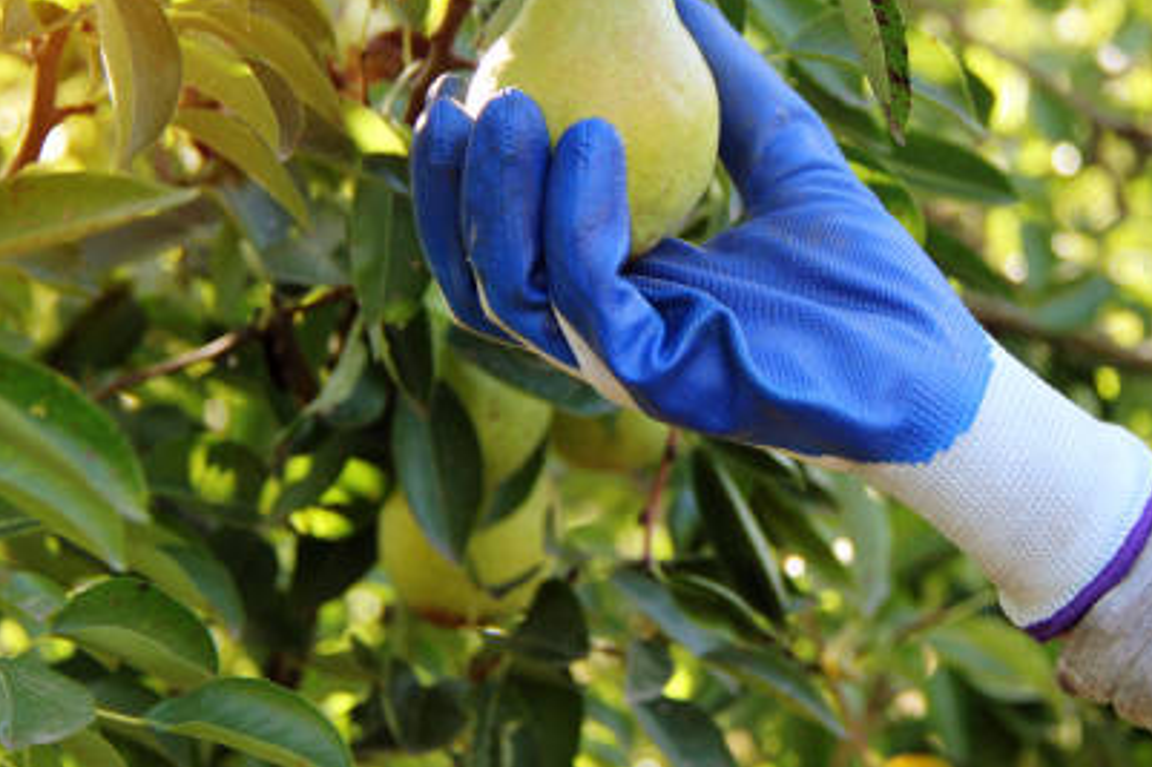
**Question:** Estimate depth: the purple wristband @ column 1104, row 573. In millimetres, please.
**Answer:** ~786 mm.

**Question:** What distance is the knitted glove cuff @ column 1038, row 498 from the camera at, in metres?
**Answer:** ~0.778 m.

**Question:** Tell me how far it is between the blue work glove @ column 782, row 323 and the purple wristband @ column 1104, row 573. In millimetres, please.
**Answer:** ~119 mm.

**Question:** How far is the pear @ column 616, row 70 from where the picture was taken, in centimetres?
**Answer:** ~72.1 cm.

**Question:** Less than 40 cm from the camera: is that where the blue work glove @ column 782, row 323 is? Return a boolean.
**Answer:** False

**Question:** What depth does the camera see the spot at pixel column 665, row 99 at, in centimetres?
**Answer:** ~72.5 cm.

